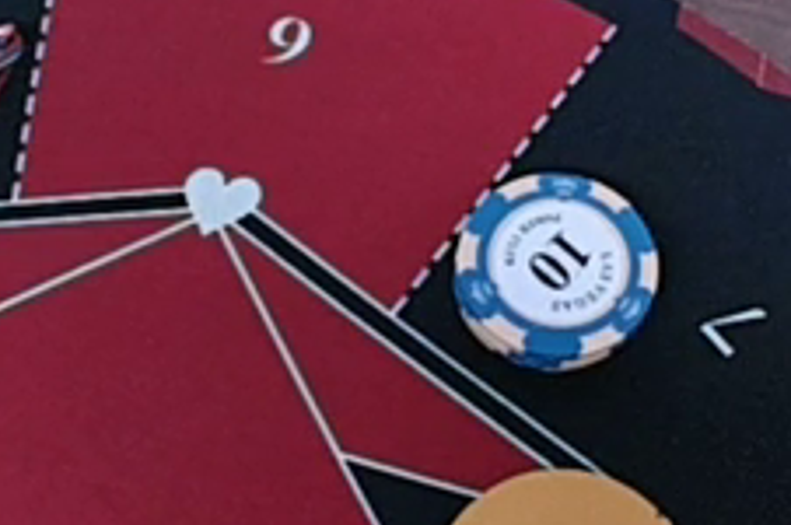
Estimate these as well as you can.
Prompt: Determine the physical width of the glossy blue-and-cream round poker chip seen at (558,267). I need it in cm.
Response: Approximately 4.0 centimeters.

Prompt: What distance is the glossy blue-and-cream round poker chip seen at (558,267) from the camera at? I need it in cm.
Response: Approximately 23.2 centimeters.

